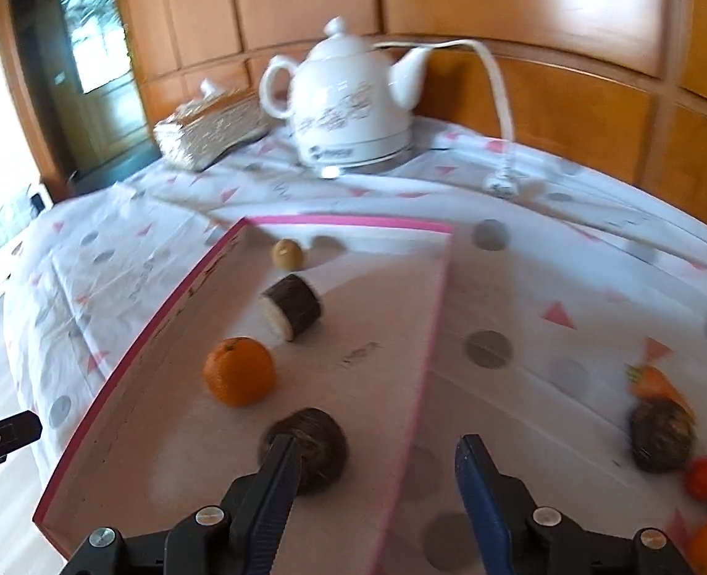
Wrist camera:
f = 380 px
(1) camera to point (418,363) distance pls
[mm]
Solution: 208 millimetres
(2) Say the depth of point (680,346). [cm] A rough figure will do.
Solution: 19 centimetres
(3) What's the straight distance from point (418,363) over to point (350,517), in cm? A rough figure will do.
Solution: 9 centimetres
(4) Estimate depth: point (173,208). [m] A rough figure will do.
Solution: 0.43 metres
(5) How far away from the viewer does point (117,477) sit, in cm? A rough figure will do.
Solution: 17 centimetres
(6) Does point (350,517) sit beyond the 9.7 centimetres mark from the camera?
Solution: Yes
